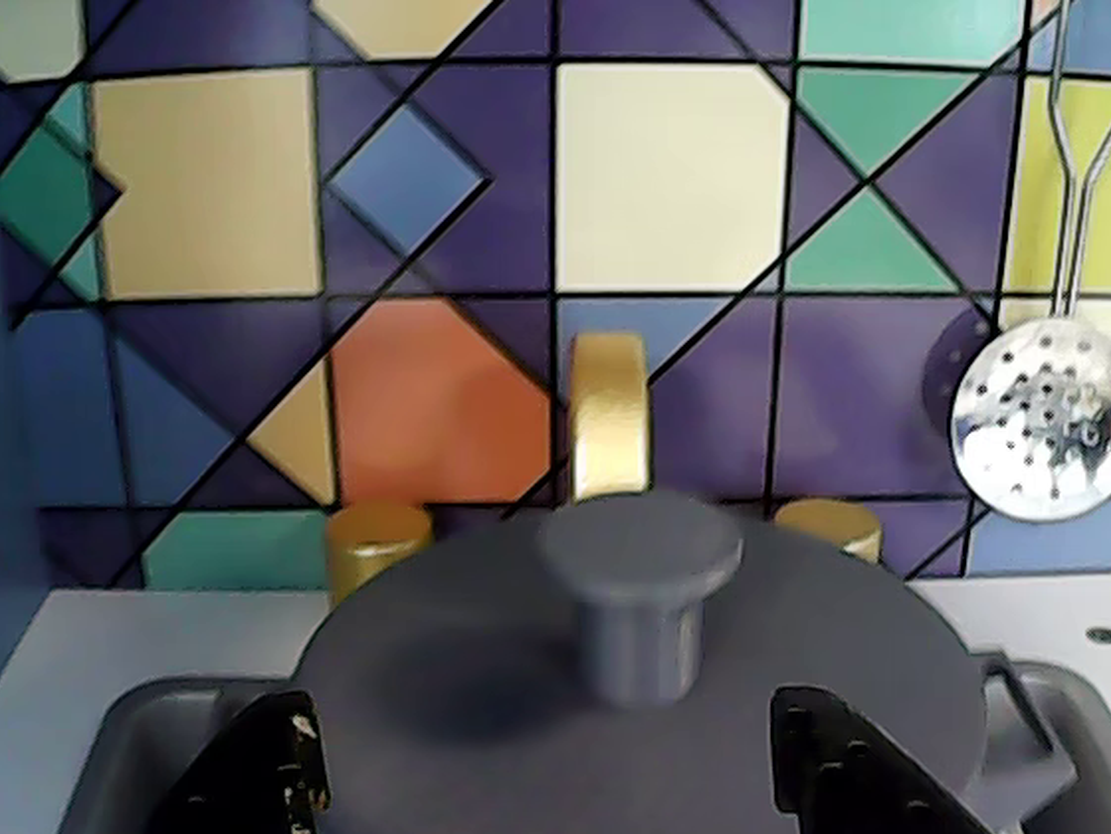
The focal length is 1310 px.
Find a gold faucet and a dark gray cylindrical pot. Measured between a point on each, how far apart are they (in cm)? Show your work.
Gold faucet: pixel (610, 417), depth ≈ 26.6 cm
Dark gray cylindrical pot: pixel (1007, 722), depth ≈ 20.6 cm
Difference in the image plane ≈ 8.3 cm
Depth difference = 26.6 - 20.6 = 6.0 cm
Straight-line distance = √(difference in the image plane² + depth difference²) = √(8.3² + 6.0²) = 10.2 cm
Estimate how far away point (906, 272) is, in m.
0.339
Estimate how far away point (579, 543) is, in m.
0.178
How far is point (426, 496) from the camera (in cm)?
35.9
